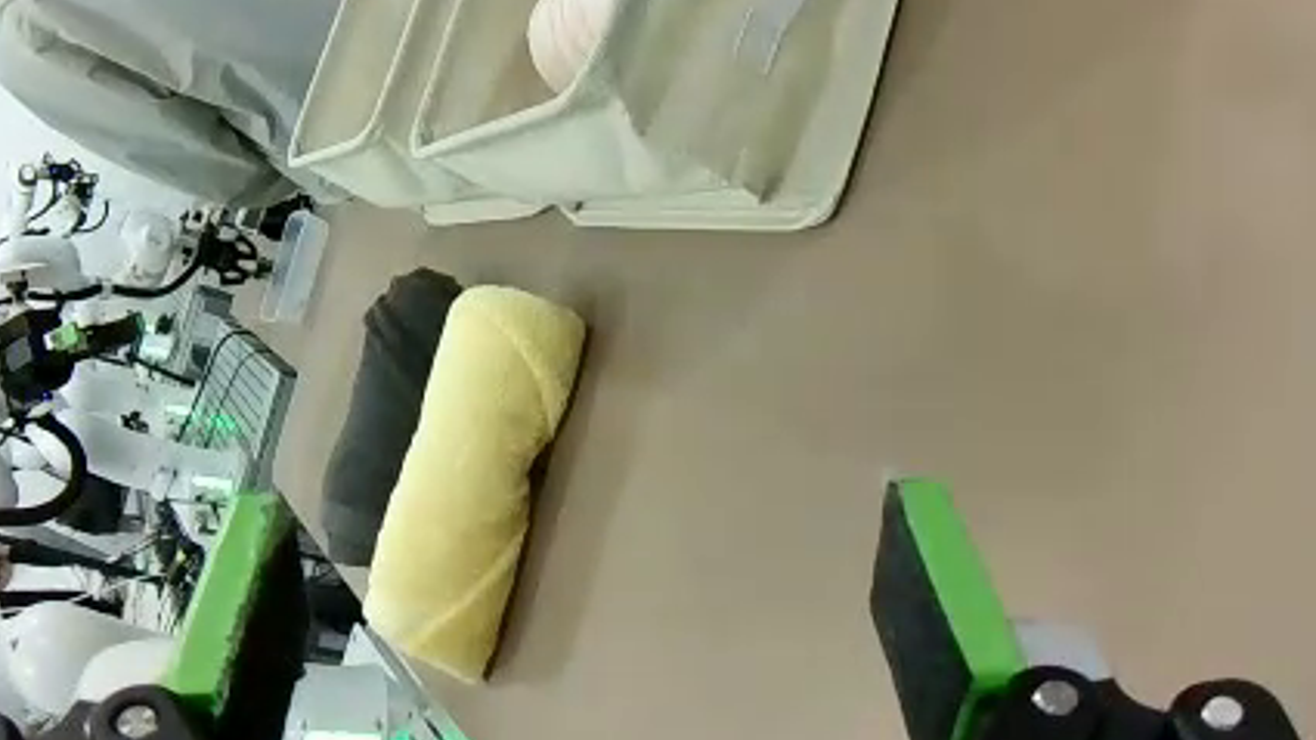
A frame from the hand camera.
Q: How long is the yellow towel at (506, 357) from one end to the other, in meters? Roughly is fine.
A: roughly 0.21 meters
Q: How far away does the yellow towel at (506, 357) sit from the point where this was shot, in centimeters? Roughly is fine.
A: roughly 61 centimeters
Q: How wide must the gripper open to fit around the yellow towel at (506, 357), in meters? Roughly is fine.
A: roughly 0.07 meters
